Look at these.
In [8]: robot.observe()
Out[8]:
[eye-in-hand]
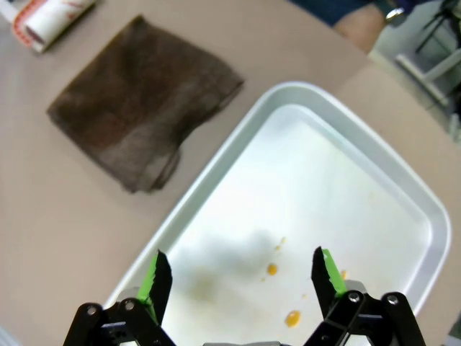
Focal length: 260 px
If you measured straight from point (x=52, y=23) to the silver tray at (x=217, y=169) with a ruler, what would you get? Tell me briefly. Somewhere around 275 millimetres.
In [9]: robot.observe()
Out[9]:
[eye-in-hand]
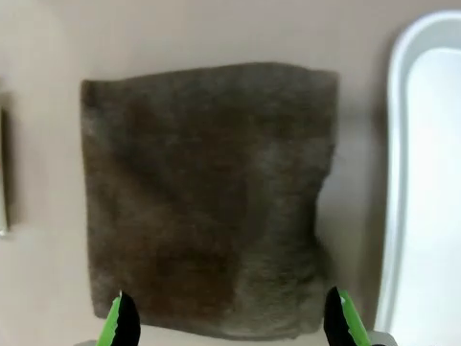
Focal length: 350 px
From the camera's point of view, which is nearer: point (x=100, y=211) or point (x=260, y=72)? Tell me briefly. Should be point (x=260, y=72).
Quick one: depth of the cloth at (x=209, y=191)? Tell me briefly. Maybe 202 millimetres.
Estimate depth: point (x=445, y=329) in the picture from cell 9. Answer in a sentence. Point (x=445, y=329) in the picture from cell 9 sits about 188 millimetres away.
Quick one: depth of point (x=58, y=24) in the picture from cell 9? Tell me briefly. Depth: 231 millimetres.
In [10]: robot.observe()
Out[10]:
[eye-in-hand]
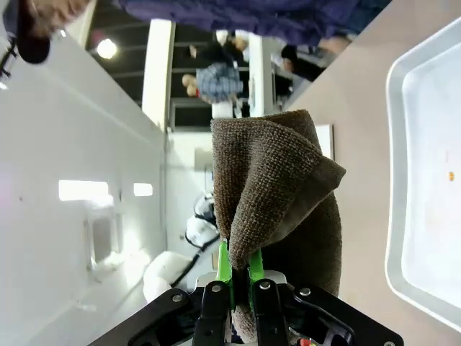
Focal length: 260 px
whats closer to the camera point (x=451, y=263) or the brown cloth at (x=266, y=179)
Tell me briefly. Should be the brown cloth at (x=266, y=179).
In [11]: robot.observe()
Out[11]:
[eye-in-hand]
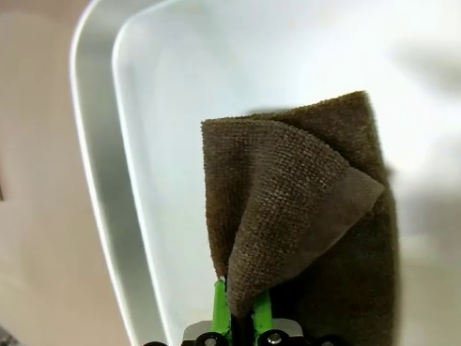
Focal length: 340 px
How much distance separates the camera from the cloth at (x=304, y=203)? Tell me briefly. Around 117 millimetres.
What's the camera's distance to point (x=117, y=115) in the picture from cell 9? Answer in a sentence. That's 214 millimetres.
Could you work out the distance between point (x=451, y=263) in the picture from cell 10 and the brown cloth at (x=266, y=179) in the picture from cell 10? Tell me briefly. About 310 millimetres apart.
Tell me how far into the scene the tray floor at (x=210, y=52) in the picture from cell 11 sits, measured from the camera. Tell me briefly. About 178 millimetres.
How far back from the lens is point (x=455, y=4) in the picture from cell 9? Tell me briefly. Maybe 175 millimetres.
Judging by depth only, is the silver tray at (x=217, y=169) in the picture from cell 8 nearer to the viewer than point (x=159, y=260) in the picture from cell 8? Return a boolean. false
